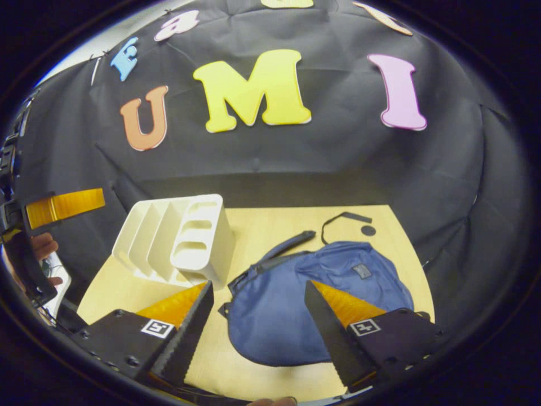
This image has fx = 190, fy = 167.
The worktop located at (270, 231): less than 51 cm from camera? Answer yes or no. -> No.
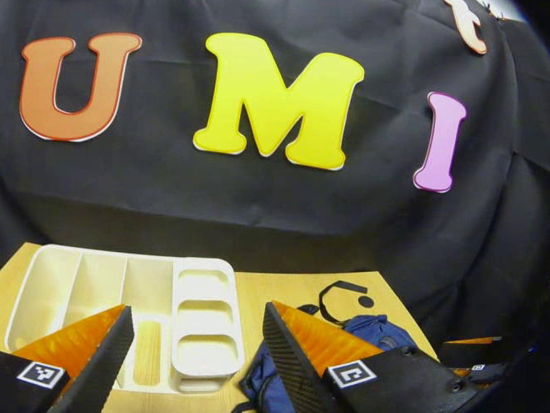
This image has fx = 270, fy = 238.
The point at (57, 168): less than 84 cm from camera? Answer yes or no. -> Yes.
